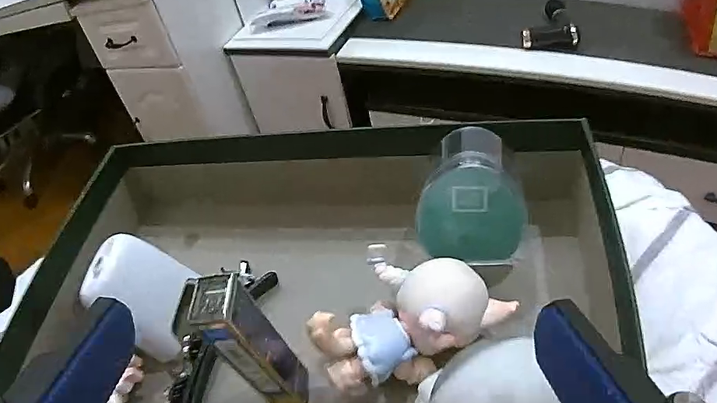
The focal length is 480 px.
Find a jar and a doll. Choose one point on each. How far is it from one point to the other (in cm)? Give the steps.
Jar: pixel (469, 204), depth ≈ 20.3 cm
Doll: pixel (403, 328), depth ≈ 18.9 cm
Offset in the image plane ≈ 5.9 cm
Depth offset = 20.3 - 18.9 = 1.4 cm
Distance = √(offset in the image plane² + depth offset²) = √(5.9² + 1.4²) = 6.1 cm
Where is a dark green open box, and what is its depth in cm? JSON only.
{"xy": [341, 141], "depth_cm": 25.3}
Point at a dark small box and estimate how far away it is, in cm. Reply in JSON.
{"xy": [247, 344], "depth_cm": 15.7}
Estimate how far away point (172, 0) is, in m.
0.98
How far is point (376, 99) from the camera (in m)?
1.10
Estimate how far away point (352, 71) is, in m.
1.07
